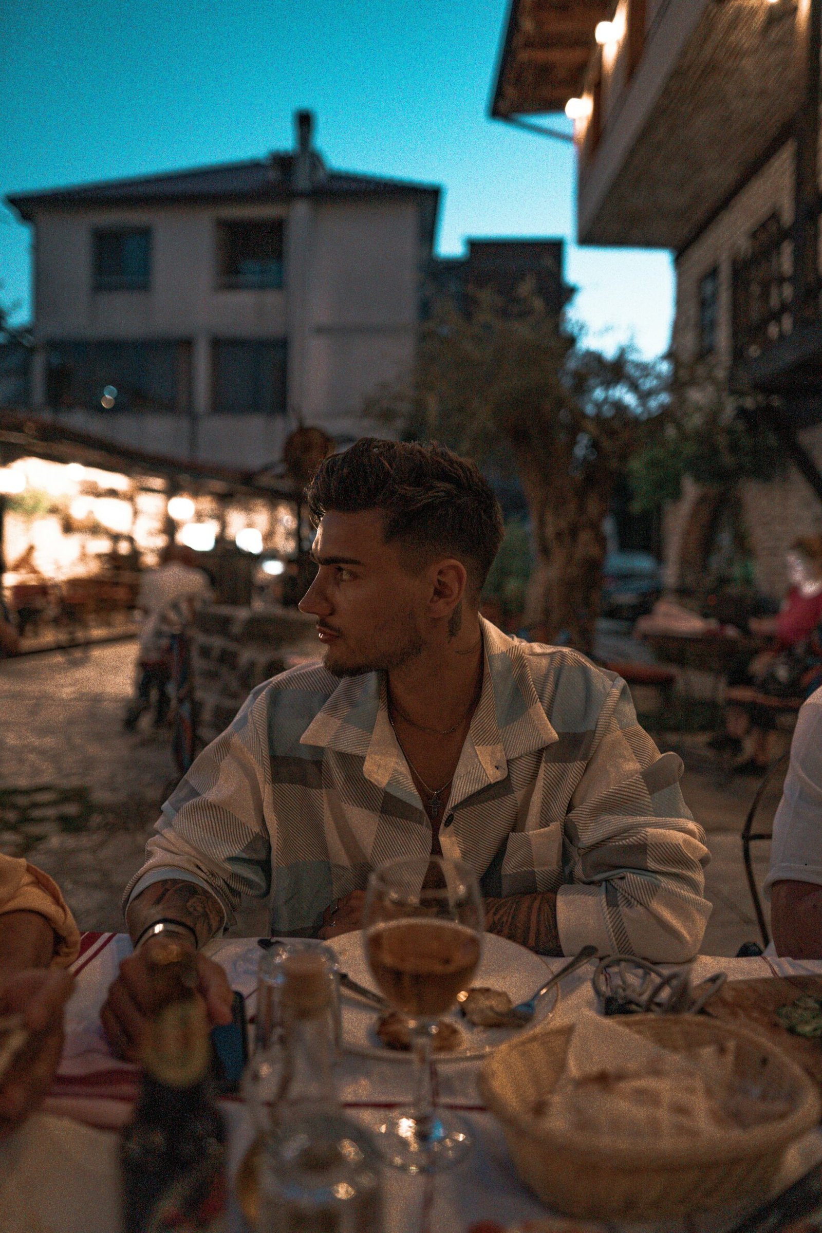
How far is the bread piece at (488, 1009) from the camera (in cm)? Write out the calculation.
Edge pixels: (460, 1005), (512, 1005)
True span across the line of sight ≈ 7.3 cm
Span in the image = 512 - 460 = 52 px
Focal length ≈ 860 px
Distance = focal length · true span / span in the image = 860 · 7.3 / 52 = 120.7 cm
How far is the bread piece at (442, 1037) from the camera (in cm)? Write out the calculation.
Edge pixels: (376, 1027), (463, 1042)
True span across the line of sight ≈ 11.7 cm
Span in the image = √((463 - 376)² + (1042 - 1027)²) = 88 px
Distance = focal length · true span / span in the image = 860 · 11.7 / 88 = 114.3 cm
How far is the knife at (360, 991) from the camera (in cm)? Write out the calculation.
Edge pixels: (338, 975), (389, 1009)
True span across the line of sight ≈ 9.0 cm
Span in the image = √((389 - 338)² + (1009 - 975)²) = 61 px
Distance = focal length · true span / span in the image = 860 · 9.0 / 61 = 126.9 cm
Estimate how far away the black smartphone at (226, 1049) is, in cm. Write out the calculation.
Edge pixels: (233, 993), (237, 1092)
True span across the line of sight ≈ 12.9 cm
Span in the image = √((237 - 233)² + (1092 - 993)²) = 99 px
Distance = focal length · true span / span in the image = 860 · 12.9 / 99 = 112.1 cm
